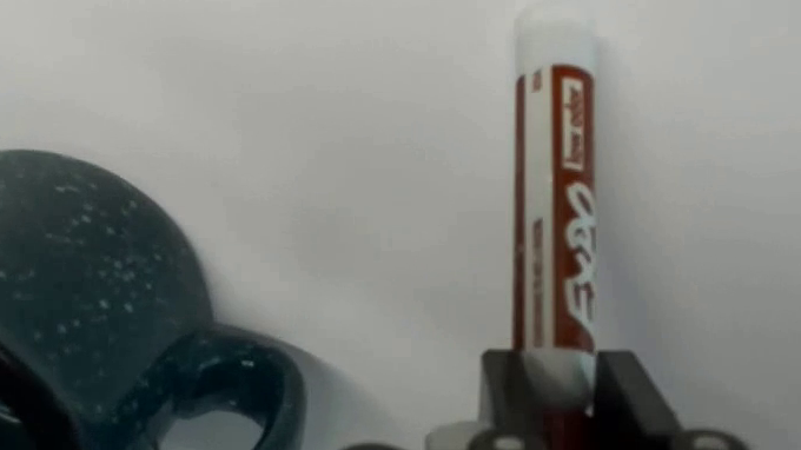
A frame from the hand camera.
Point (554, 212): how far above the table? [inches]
1.9 inches.
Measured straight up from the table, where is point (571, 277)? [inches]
2.3 inches.
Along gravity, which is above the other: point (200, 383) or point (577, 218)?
Point (577, 218).
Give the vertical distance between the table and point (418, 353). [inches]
0.0 inches.
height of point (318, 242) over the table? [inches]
0.0 inches.
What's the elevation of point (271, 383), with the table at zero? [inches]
0.7 inches.
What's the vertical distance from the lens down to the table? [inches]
8.9 inches.
